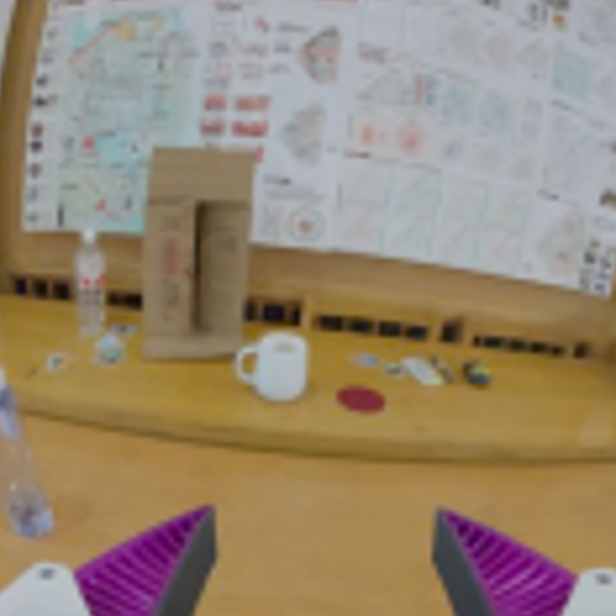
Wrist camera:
Compute the depth of the white mug in camera coordinates. Use inches. No need to be exact. Leave out the unit.
30
From the camera, how far is pixel (192, 118) in inches? No need to be exact. Leave out the unit.
40
Find the cardboard box and give the pixel.
(202, 244)
how far between pixel (286, 255) and pixel (192, 339)
Use inches. No need to be exact. Leave out the unit.
13
